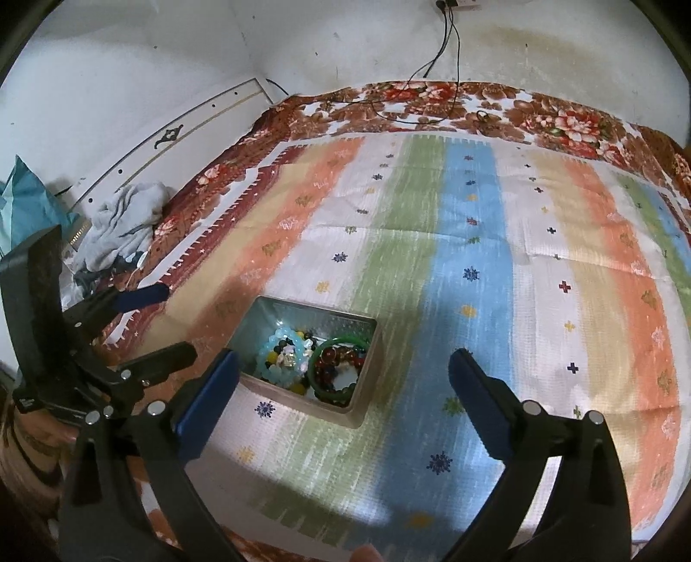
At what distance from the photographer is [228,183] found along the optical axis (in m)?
0.685

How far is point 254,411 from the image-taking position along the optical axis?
0.260 meters

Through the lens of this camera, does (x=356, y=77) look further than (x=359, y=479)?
Yes

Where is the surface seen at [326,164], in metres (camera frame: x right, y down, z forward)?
(-0.047, -0.281, 0.606)

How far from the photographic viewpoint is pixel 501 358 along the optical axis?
24.1 centimetres

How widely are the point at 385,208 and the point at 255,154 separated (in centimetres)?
57.2

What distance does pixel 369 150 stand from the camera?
0.614 m

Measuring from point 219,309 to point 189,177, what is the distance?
0.732m

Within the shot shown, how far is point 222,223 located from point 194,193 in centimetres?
27.7

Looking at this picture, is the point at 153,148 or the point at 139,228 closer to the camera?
the point at 139,228

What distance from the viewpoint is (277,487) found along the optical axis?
201 millimetres

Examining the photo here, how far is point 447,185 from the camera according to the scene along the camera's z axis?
1.500 ft

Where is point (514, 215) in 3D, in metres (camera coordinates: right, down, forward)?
(0.283, -0.109, 0.370)

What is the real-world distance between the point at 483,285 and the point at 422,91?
887 millimetres

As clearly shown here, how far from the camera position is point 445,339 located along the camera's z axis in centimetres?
27.5

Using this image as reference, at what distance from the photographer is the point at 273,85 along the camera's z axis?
3.442 ft

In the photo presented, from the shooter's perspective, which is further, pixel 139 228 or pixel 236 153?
pixel 236 153
